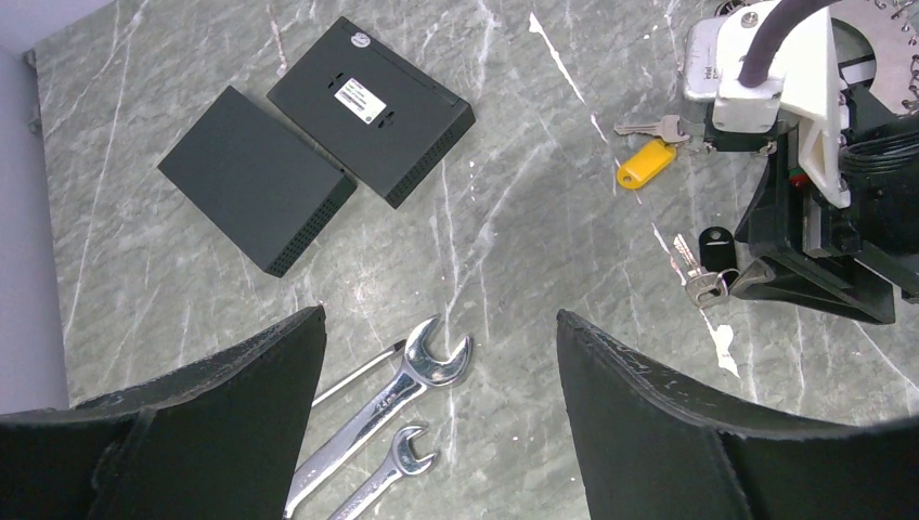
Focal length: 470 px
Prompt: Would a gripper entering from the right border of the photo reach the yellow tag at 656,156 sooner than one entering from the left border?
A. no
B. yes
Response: B. yes

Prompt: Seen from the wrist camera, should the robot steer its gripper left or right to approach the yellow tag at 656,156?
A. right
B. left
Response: A. right

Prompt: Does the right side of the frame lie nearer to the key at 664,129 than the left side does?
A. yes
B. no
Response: A. yes

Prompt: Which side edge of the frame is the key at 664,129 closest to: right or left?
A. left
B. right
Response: B. right

